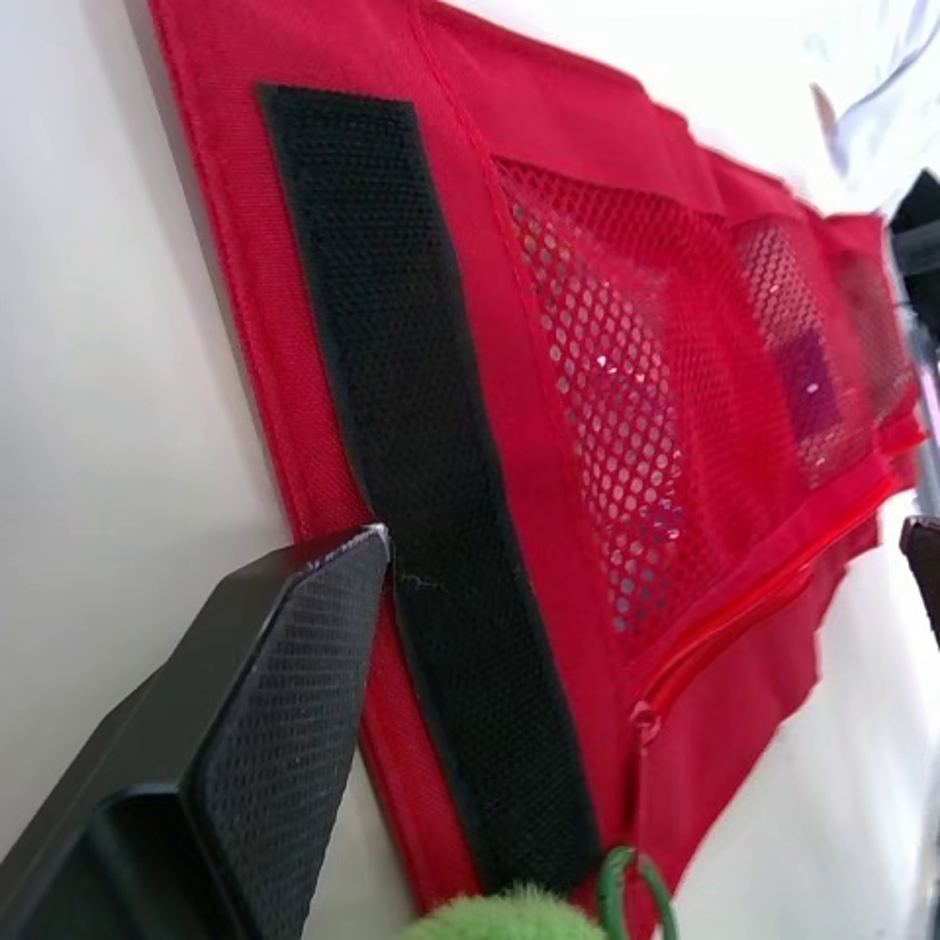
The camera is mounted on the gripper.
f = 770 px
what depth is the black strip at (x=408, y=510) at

Looks like 0.107 meters.

